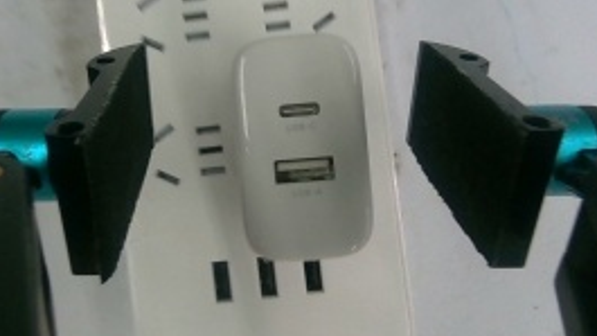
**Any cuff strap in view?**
no

